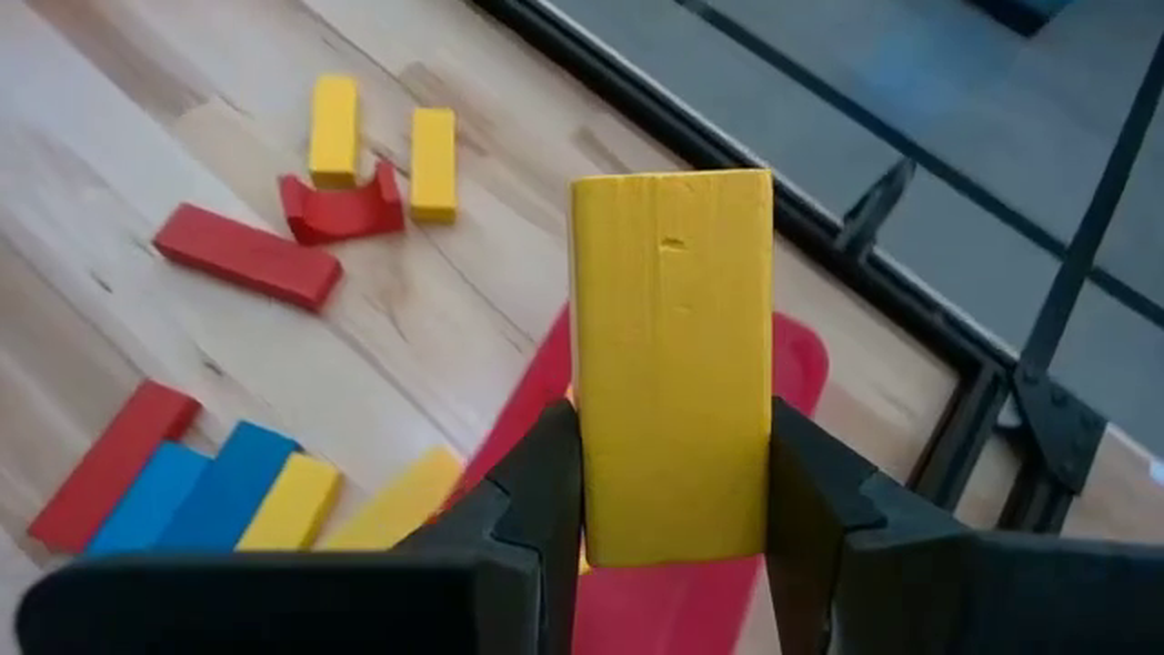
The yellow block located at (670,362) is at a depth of 8.8 cm.
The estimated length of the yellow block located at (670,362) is 5.9 cm.
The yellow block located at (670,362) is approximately 3.0 cm in width.
